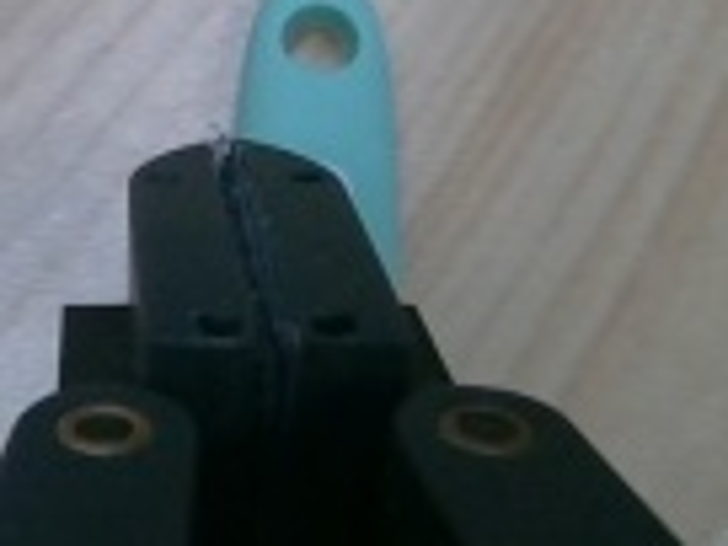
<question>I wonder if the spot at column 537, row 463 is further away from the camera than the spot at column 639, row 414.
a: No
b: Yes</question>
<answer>a</answer>
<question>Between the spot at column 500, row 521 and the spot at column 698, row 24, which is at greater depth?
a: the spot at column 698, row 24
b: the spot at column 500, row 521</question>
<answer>a</answer>
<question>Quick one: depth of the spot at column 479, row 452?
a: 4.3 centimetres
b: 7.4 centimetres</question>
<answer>b</answer>
